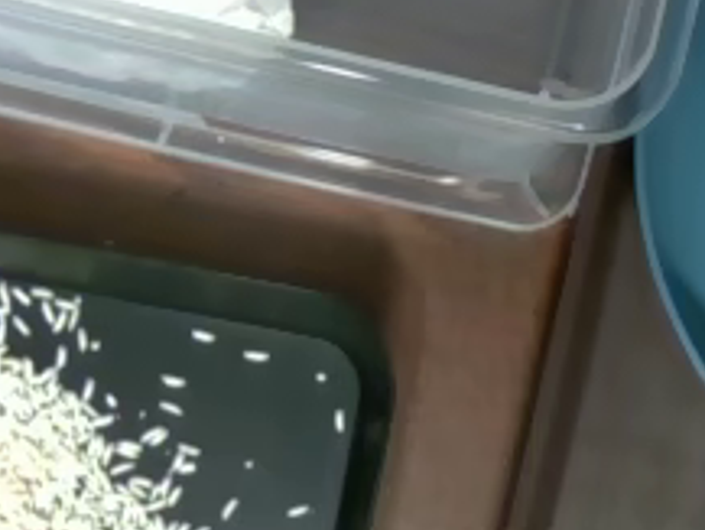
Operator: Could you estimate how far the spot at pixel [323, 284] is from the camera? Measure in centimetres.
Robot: 31.7 cm
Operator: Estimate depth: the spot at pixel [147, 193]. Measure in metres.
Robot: 0.323 m
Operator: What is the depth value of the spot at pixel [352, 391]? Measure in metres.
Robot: 0.311 m
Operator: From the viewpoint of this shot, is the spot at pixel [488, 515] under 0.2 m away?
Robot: nope
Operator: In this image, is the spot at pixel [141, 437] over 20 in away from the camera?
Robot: nope
